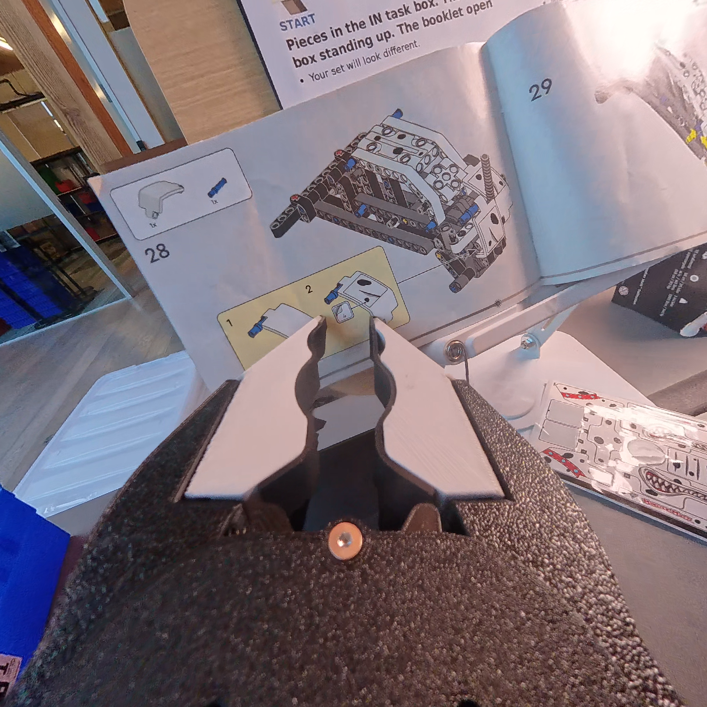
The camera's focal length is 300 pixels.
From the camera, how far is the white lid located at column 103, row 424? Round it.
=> Looking through the camera, the white lid located at column 103, row 424 is about 87 centimeters away.
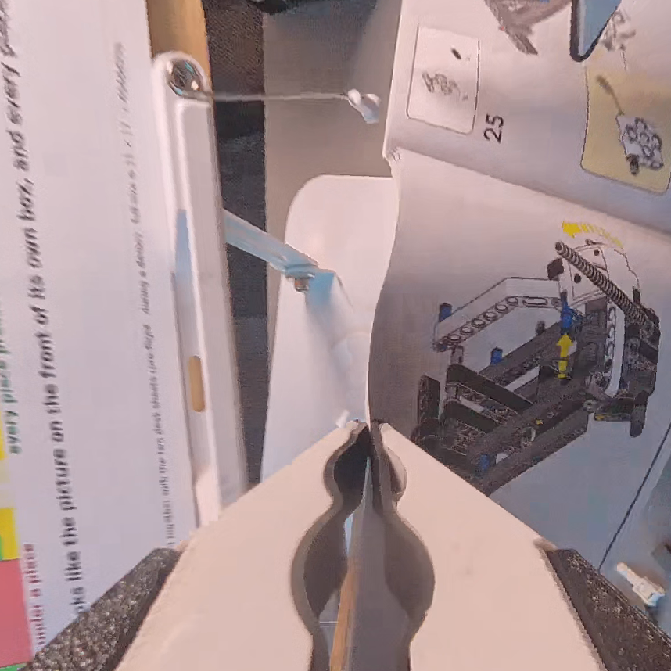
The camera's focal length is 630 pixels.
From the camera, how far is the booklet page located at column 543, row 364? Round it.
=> Looking through the camera, the booklet page located at column 543, row 364 is about 18 centimeters away.
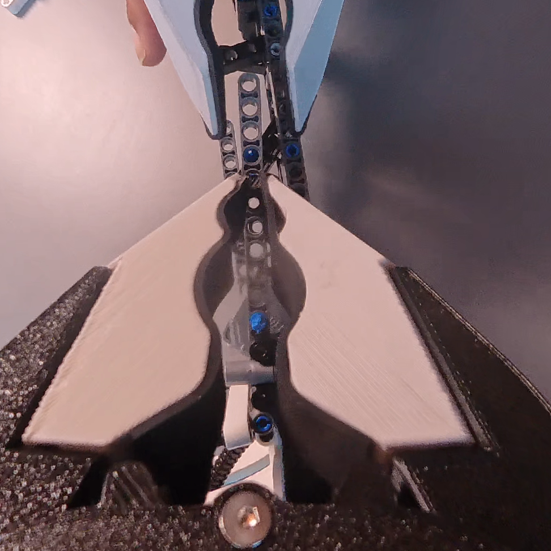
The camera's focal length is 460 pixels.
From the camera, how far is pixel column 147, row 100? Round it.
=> Looking through the camera, pixel column 147, row 100 is about 24 centimeters away.
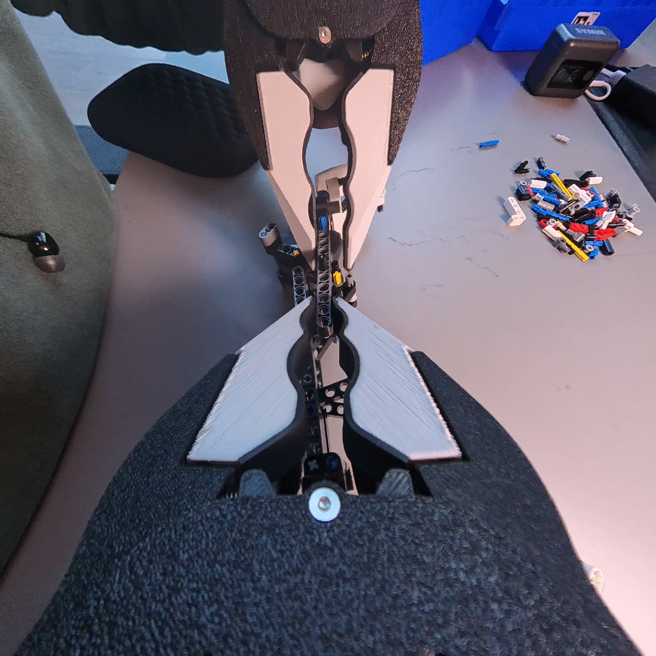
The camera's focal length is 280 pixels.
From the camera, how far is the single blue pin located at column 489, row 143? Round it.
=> Looking through the camera, the single blue pin located at column 489, row 143 is about 32 centimeters away.
